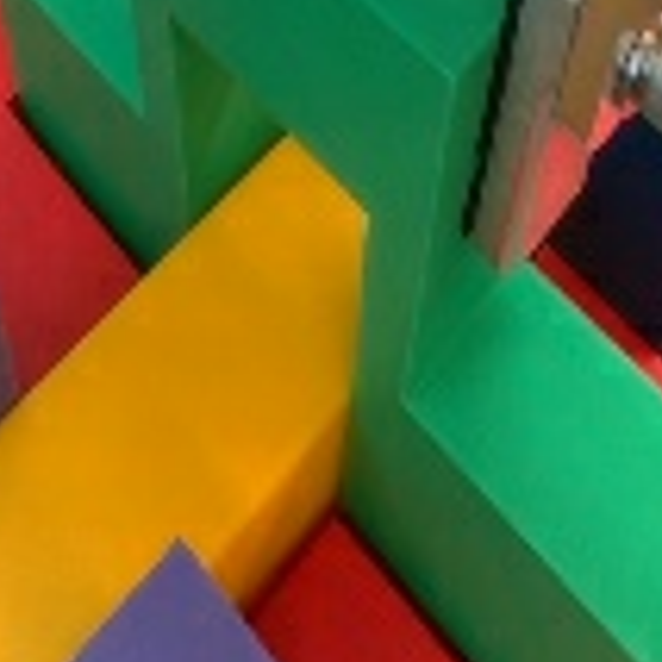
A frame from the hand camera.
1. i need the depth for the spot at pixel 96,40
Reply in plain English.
The spot at pixel 96,40 sits 18.3cm from the camera.
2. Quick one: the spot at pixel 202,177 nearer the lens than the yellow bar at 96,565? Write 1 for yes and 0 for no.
0
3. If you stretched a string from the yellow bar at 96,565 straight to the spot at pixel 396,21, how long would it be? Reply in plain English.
The distance from the yellow bar at 96,565 to the spot at pixel 396,21 is 7.7cm.
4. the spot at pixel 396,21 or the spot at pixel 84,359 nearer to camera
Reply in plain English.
Of the two, the spot at pixel 396,21 and the spot at pixel 84,359, the one nearest the camera is the spot at pixel 396,21.
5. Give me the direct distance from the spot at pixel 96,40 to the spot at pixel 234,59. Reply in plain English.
The distance separating the spot at pixel 96,40 and the spot at pixel 234,59 is roughly 5.4cm.
